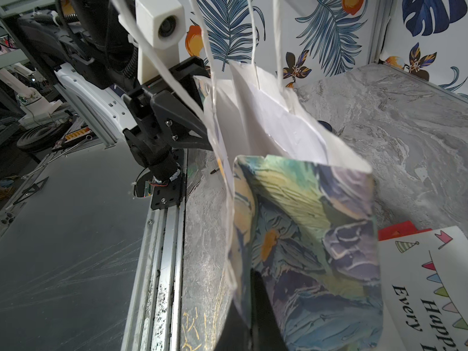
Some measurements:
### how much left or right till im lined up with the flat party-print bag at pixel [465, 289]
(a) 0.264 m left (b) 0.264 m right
b

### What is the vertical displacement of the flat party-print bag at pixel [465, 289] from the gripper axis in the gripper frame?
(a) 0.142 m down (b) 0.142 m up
a

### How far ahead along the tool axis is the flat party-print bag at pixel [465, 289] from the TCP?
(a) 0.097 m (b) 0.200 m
a

